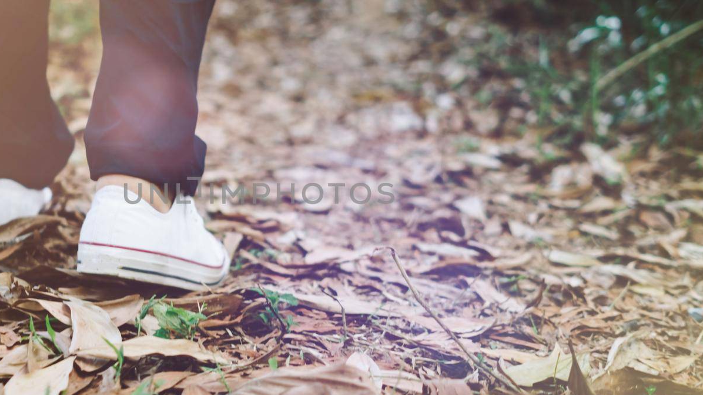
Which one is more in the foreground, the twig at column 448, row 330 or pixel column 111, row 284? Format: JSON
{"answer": "twig at column 448, row 330"}
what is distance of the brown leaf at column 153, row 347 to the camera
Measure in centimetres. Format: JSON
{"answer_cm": 64.5}
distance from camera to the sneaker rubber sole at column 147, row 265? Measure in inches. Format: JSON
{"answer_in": 29.8}
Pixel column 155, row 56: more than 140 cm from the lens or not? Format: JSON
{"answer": false}
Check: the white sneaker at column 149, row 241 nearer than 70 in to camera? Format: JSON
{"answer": true}
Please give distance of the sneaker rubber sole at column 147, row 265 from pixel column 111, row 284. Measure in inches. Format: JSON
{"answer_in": 2.3}
